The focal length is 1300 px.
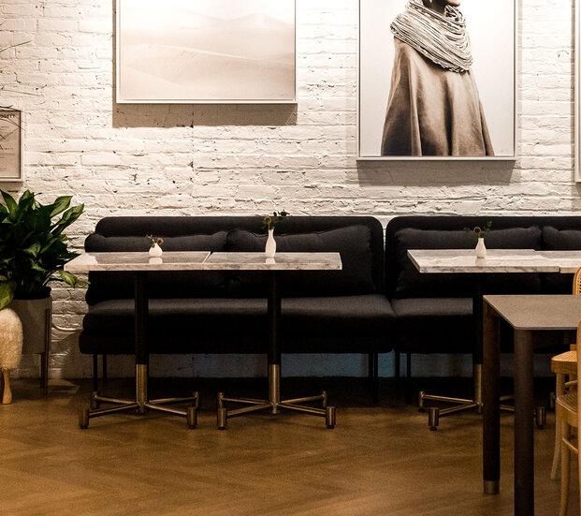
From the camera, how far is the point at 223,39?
8692 millimetres

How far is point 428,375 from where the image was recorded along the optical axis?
843 cm

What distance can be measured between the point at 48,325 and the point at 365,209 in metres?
2.27

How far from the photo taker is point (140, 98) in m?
8.71

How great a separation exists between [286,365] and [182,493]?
2.55 metres

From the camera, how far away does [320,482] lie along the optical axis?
20.2ft

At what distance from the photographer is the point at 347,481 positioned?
6170 millimetres

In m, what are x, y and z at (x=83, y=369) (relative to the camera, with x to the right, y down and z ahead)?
(-1.40, 0.75, 8.81)

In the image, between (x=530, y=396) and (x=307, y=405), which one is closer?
(x=530, y=396)

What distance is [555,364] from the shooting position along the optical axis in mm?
5269

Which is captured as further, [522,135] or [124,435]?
[522,135]

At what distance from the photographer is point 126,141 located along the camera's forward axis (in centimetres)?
879

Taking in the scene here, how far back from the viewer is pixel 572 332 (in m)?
5.16

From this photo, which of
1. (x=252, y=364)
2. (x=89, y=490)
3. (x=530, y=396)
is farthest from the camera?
(x=252, y=364)

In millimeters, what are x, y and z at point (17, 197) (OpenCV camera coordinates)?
(-1860, -416, 8801)

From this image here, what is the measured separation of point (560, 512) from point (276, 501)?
4.14 ft

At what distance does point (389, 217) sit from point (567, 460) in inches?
147

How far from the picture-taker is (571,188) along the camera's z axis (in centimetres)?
888

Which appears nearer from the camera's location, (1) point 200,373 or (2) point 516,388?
(2) point 516,388

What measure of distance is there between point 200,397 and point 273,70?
2298mm

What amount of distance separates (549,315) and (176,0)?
14.5 ft

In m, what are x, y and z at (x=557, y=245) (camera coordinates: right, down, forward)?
(1.72, -0.08, 8.38)

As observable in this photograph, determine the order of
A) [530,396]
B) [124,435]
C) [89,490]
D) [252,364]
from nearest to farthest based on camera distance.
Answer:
[530,396] < [89,490] < [124,435] < [252,364]
